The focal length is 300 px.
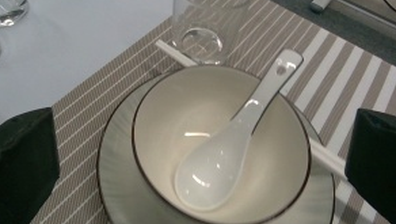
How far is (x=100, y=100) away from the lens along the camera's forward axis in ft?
0.897

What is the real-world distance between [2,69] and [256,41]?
0.908ft

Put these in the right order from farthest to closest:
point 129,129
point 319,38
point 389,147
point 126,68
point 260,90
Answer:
point 319,38 → point 126,68 → point 129,129 → point 260,90 → point 389,147

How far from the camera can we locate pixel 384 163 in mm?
79

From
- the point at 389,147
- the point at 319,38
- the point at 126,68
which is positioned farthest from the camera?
the point at 319,38

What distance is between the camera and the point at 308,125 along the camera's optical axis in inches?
10.17

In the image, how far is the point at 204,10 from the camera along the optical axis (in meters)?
0.245

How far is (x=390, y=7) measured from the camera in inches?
63.35

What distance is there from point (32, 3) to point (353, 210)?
39.5 cm

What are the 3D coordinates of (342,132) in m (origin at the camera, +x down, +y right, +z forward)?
(0.019, 0.139, 0.298)

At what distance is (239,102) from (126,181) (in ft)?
0.351

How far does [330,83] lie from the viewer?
331 millimetres

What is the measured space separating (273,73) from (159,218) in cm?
13.6

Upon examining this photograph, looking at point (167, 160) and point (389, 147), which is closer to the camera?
point (389, 147)

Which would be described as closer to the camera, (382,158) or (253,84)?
(382,158)

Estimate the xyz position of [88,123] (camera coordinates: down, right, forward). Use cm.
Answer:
(1.0, -9.9, 25.9)

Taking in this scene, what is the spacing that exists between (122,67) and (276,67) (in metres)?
0.158

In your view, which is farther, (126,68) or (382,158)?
(126,68)

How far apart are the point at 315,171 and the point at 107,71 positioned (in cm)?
21.1

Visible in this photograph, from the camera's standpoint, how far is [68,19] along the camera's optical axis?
0.324 meters

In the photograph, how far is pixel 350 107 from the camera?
0.317 m

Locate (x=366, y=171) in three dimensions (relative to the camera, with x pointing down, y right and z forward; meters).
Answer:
(0.016, 0.046, 0.084)

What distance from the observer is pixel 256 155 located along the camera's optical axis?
22.6 cm
